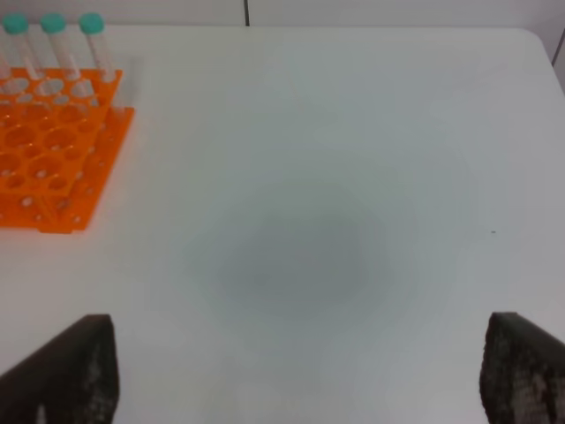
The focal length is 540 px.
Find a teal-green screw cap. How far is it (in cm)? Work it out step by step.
Location: (54, 24)
Edge pixels: (41, 23), (64, 23)
Size in the image = 64 - 41 = 23 px
Real size ≈ 2.1 cm
Depth = focal length * real size / size in the image = 540 * 2.1 / 23 = 49.3 cm
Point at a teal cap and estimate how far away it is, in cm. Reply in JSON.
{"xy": [91, 22], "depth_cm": 49.9}
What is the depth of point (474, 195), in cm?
50.4
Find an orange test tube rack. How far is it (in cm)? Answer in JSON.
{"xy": [62, 139], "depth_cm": 49.5}
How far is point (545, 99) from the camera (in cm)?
59.7
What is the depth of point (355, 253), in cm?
46.0
